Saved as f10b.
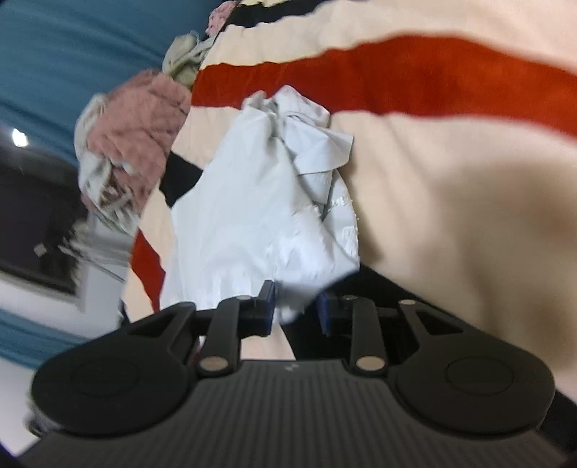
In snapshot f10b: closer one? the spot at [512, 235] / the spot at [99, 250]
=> The spot at [512, 235].
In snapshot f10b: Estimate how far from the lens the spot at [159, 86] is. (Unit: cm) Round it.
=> 93 centimeters.
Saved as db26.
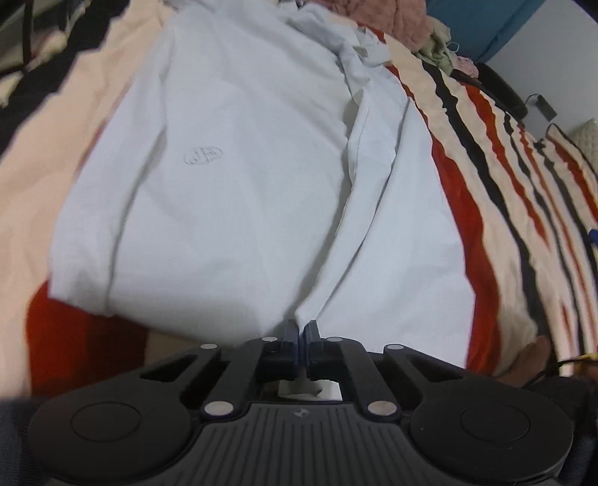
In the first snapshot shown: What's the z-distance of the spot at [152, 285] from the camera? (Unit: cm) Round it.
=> 46 centimeters.
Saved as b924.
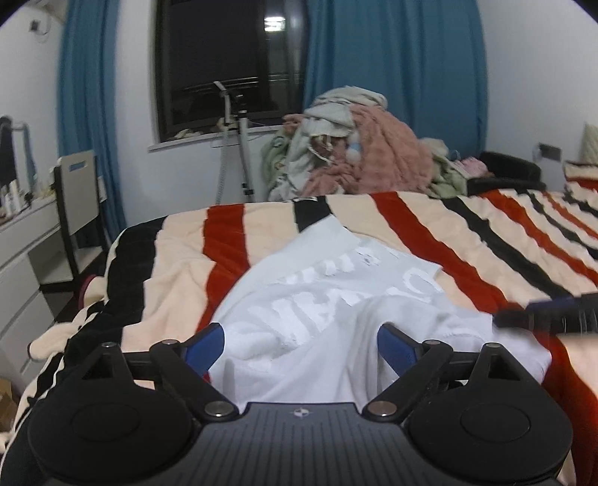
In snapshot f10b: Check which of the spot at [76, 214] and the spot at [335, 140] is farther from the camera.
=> The spot at [76, 214].
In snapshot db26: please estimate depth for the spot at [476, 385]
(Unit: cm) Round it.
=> 6 centimeters.
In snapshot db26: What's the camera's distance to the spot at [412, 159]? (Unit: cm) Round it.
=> 26 centimeters.
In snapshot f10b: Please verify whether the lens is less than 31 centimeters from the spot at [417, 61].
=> Yes.
